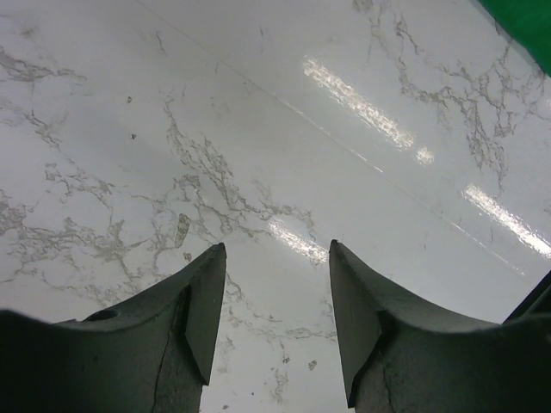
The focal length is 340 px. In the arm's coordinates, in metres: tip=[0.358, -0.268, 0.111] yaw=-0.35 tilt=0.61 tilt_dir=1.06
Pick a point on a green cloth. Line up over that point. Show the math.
Green cloth: pixel (525, 19)
Going straight down, the gripper lands at: (262, 196)
Error right in the picture ~ 0.172 m
Error up in the picture ~ 0.117 m
Picture right, in the arm's axes = (cos(yaw), sin(yaw)) = (cos(-0.35), sin(-0.35)) = (0.939, -0.343)
Picture up, in the arm's axes = (-sin(yaw), cos(yaw)) = (0.343, 0.939)
Move = error right * picture right + error up * picture up = 0.172 * (0.939, -0.343) + 0.117 * (0.343, 0.939) = (0.202, 0.051) m
Target = tip + move = (0.358, -0.268) + (0.202, 0.051) = (0.560, -0.217) m
Length of the move = sqrt(0.202**2 + 0.051**2) = 0.208 m
Lined up before the move (within 0.02 m)? 0.208 >= 0.02, so no
